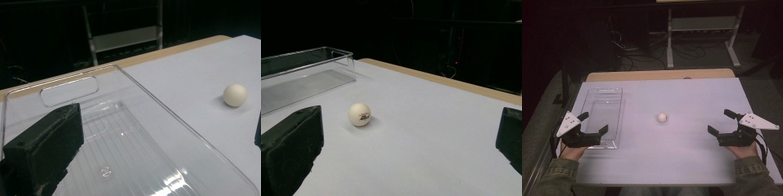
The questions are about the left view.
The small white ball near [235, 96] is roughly 1.6 inches across.
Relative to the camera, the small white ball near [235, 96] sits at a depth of 11.6 inches.
